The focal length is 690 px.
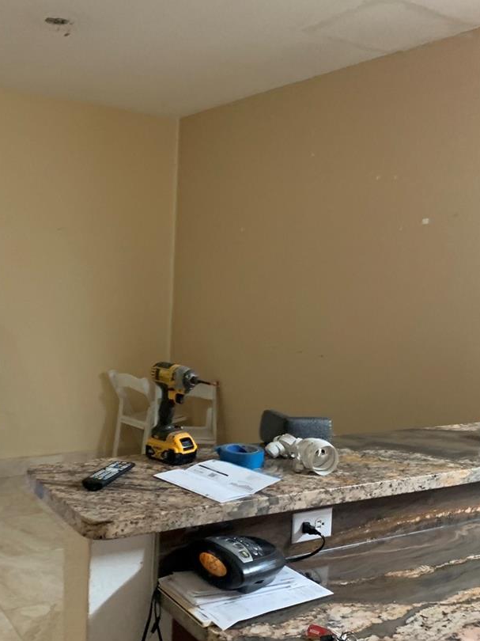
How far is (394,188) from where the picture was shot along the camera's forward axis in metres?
3.29

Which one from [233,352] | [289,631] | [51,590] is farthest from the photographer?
[233,352]

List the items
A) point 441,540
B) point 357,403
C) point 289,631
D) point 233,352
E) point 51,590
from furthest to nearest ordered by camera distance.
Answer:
point 233,352
point 357,403
point 51,590
point 441,540
point 289,631

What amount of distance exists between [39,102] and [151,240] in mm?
1142

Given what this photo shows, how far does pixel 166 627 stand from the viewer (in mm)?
1288

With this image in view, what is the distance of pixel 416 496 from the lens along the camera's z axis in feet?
5.37

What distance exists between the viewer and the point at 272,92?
4043 millimetres

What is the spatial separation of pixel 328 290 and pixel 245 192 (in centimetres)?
96

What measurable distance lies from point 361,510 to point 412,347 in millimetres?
1771

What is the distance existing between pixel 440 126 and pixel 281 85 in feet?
3.83

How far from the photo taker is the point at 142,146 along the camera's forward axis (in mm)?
4816

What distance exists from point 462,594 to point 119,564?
2.21 ft

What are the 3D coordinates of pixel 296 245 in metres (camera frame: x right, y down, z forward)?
(0.31, -0.41, 3.84)

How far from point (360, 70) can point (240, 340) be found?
166 cm

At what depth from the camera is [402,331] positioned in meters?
3.25

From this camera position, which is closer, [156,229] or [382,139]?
[382,139]

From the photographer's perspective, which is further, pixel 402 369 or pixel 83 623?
pixel 402 369

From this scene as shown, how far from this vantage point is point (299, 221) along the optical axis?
383 centimetres

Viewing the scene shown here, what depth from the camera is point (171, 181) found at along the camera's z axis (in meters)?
4.96

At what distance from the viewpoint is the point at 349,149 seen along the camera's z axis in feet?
11.6

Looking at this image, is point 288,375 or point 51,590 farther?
point 288,375

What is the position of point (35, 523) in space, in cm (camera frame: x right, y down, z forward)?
(-112, 111, 368)

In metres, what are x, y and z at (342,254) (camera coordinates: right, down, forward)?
(0.52, -0.33, 3.56)
